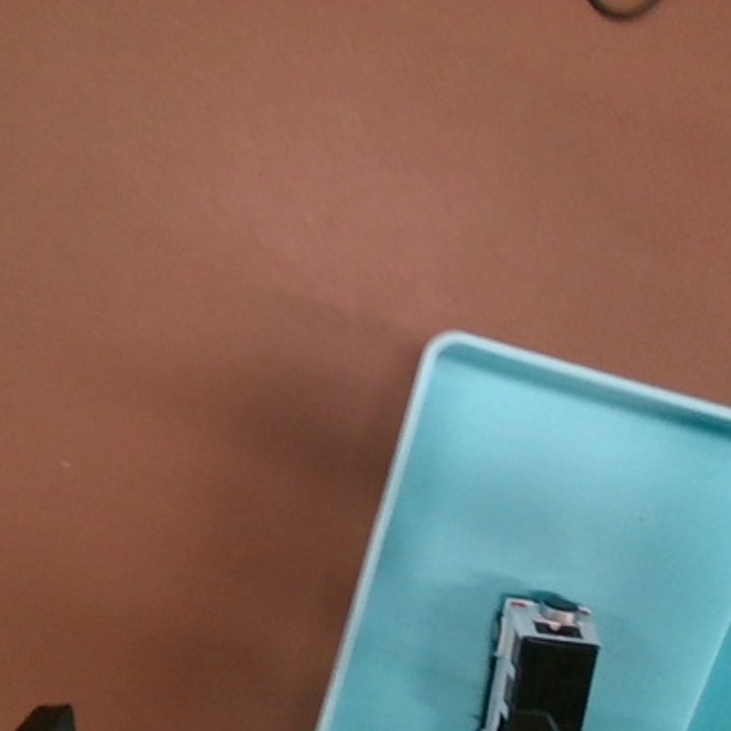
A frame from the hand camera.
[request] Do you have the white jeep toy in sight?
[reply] Yep
